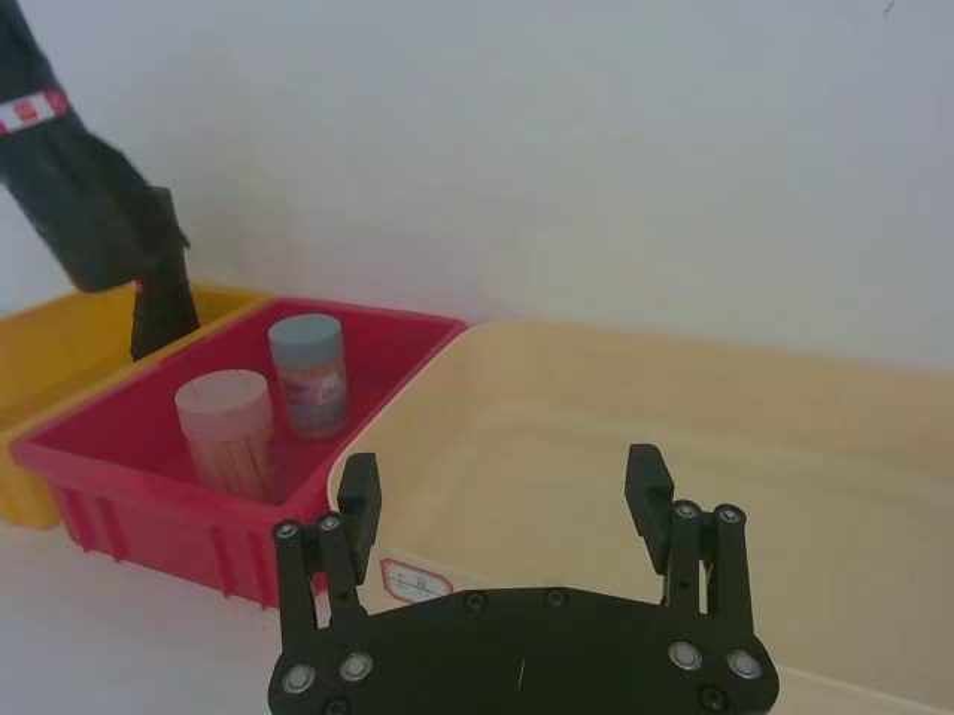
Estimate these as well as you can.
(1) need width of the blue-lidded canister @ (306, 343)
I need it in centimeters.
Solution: 4.3 centimeters.
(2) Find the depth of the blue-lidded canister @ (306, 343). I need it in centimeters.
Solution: 38.7 centimeters.
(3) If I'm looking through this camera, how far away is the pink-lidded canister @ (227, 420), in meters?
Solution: 0.313 meters.
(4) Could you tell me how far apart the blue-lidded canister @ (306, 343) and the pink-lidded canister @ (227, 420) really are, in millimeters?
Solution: 89 millimeters.
